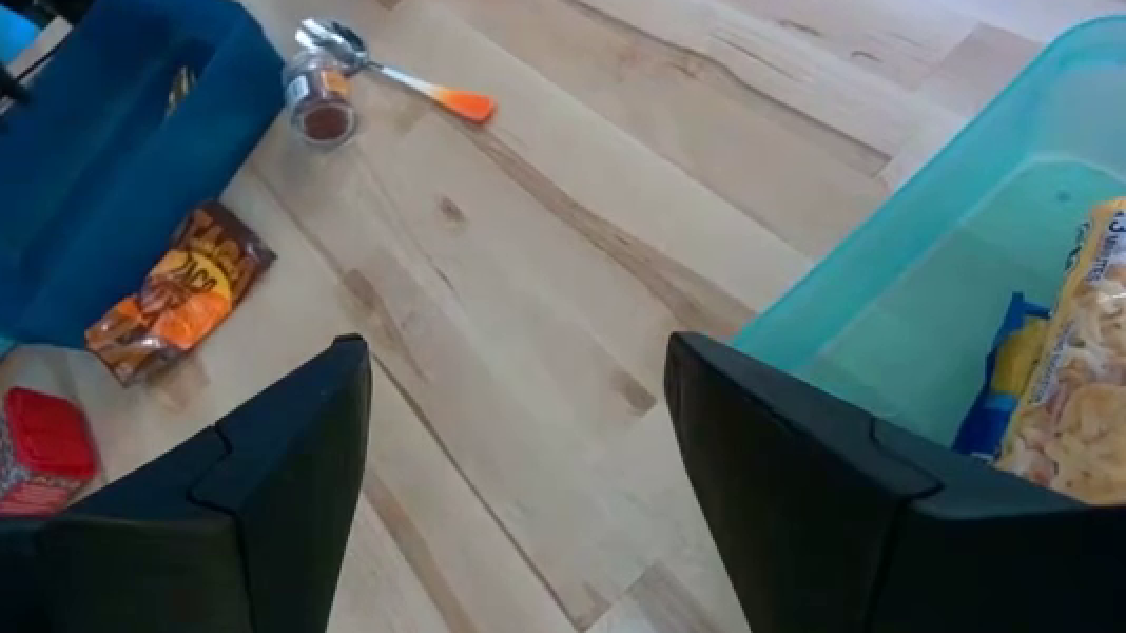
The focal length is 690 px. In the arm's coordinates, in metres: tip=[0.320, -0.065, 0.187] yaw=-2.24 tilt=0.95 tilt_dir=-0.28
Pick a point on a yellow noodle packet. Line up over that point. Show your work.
Yellow noodle packet: pixel (1074, 442)
Going straight down, the gripper lands at: (736, 519)
Gap right in the picture ≈ 0.094 m
Gap up in the picture ≈ 0.005 m
Picture right, in the arm's axes = (cos(yaw), sin(yaw)) = (cos(-2.24), sin(-2.24)) = (-0.620, -0.784)
Picture up, in the arm's axes = (-sin(yaw), cos(yaw)) = (0.784, -0.620)
Move = gap right * picture right + gap up * picture up = 0.094 * (-0.620, -0.784) + 0.005 * (0.784, -0.620) = (-0.054, -0.077) m
Target = tip + move = (0.320, -0.065) + (-0.054, -0.077) = (0.266, -0.142) m
Distance to move = sqrt((-0.054)^2 + (-0.077)^2) = 0.094 m
Lined up already (within 0.02 m)? 0.094 >= 0.02, so no
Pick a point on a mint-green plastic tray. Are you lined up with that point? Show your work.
Mint-green plastic tray: pixel (882, 325)
Going straight down, the gripper lands at: (736, 519)
Gap right in the picture ≈ 0.066 m
Gap up in the picture ≈ 0.066 m
Picture right, in the arm's axes = (cos(yaw), sin(yaw)) = (cos(-2.24), sin(-2.24)) = (-0.620, -0.784)
Picture up, in the arm's axes = (-sin(yaw), cos(yaw)) = (0.784, -0.620)
Move = gap right * picture right + gap up * picture up = 0.066 * (-0.620, -0.784) + 0.066 * (0.784, -0.620) = (0.011, -0.093) m
Target = tip + move = (0.320, -0.065) + (0.011, -0.093) = (0.331, -0.158) m
Distance to move = sqrt(0.011^2 + (-0.093)^2) = 0.094 m
Lined up (within 0.02 m)? 0.094 >= 0.02, so no
